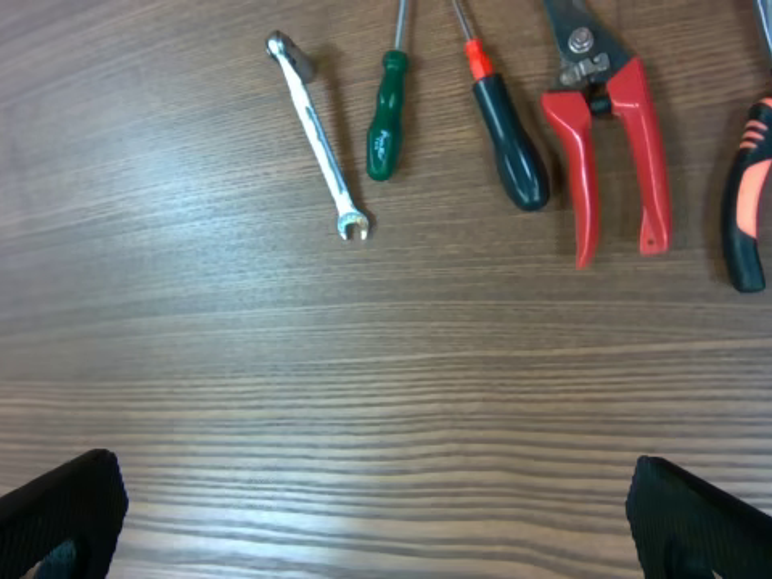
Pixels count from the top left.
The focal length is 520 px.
Turn this photo upside down. Is the black-and-red screwdriver at (x=520, y=166) then to the left or right of the gripper?
Left.

If a robot asked for the leftmost of the black-and-red screwdriver at (x=520, y=166) and the green screwdriver at (x=385, y=131) picked the black-and-red screwdriver at (x=520, y=166), did it make a mistake?
Yes.

